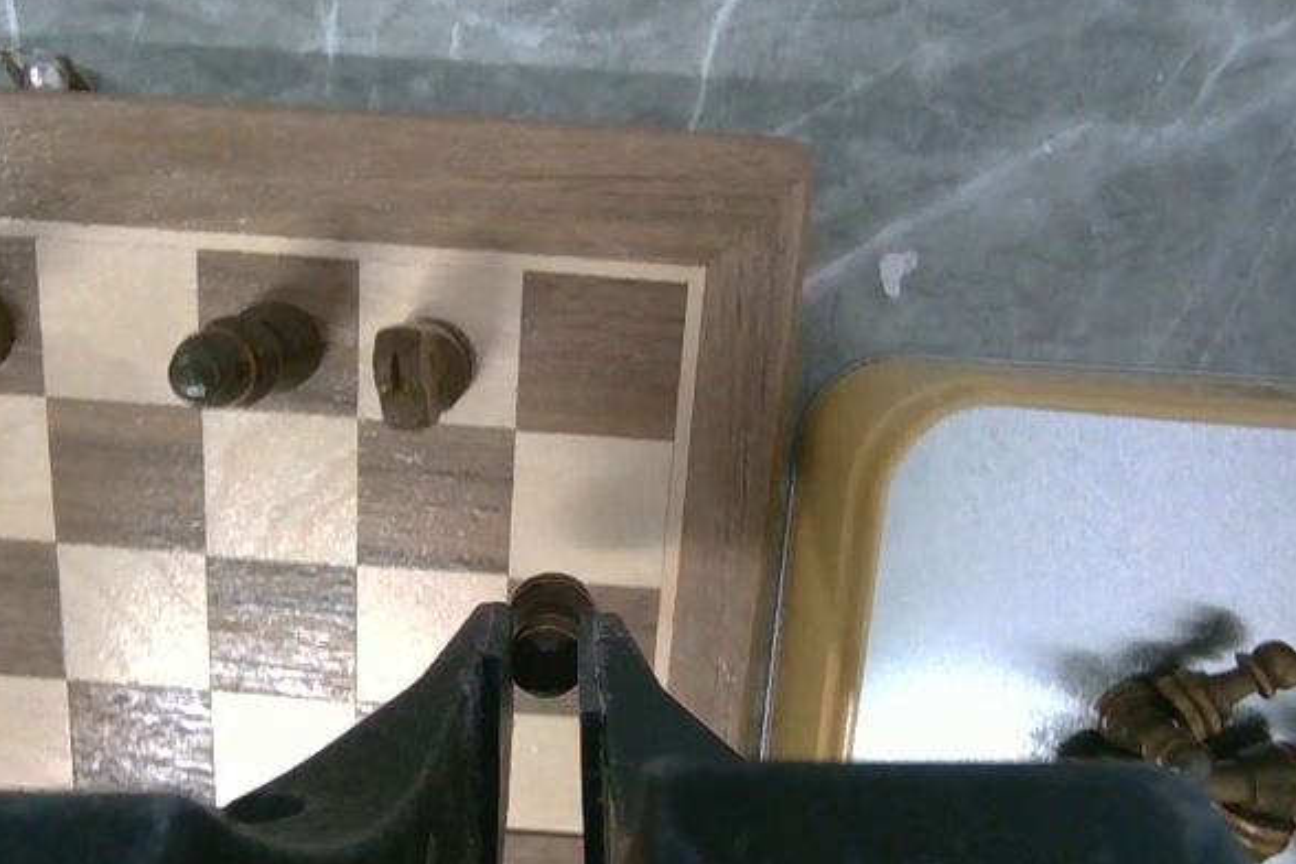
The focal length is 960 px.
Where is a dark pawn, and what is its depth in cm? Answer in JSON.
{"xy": [245, 360], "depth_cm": 15.0}
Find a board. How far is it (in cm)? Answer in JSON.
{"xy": [18, 576], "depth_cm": 19.5}
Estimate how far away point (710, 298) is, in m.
0.179
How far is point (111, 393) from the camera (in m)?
0.185
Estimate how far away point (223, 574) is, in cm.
19.4
